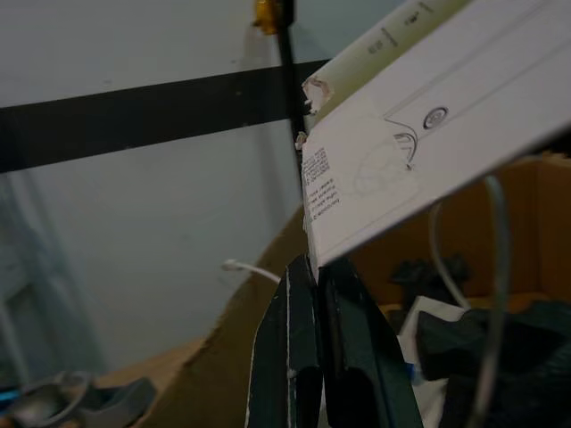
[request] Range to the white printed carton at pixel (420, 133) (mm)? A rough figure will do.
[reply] Roughly 75 millimeters.
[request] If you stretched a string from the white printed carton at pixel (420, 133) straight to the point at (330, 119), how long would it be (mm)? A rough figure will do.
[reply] roughly 63 millimeters
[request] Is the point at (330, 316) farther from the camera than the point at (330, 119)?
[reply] no
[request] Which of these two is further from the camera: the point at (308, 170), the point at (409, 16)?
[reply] I'd go with the point at (409, 16).
